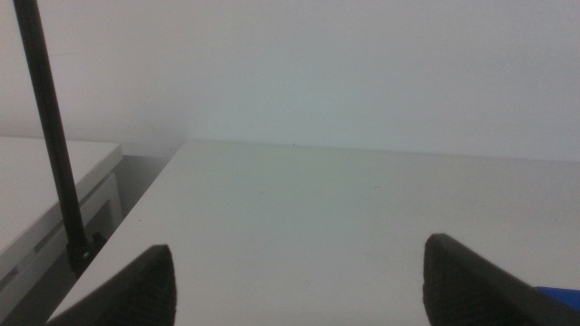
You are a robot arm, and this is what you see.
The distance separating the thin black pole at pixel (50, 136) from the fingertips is forty centimetres.
